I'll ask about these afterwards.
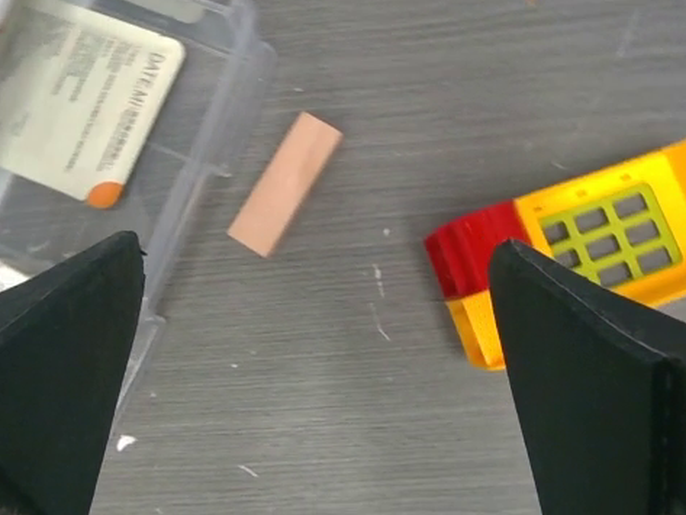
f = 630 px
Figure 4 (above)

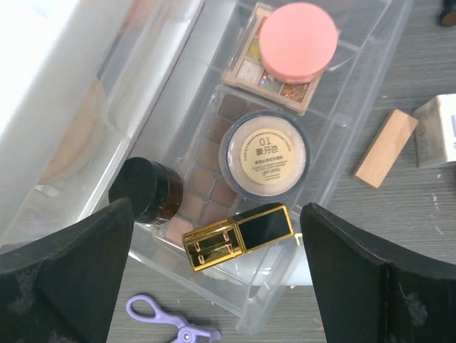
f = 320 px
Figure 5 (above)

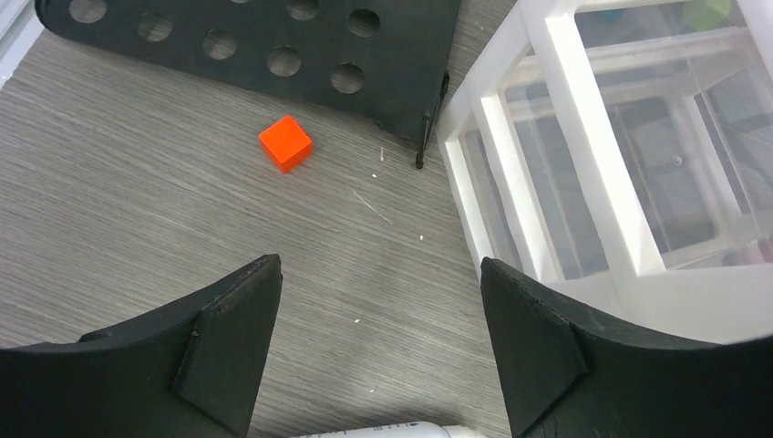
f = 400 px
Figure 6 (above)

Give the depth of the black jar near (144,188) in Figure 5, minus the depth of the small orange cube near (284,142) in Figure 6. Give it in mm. -37 mm
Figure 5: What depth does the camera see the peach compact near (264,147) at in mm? 208 mm
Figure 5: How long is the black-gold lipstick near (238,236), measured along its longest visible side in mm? 73 mm
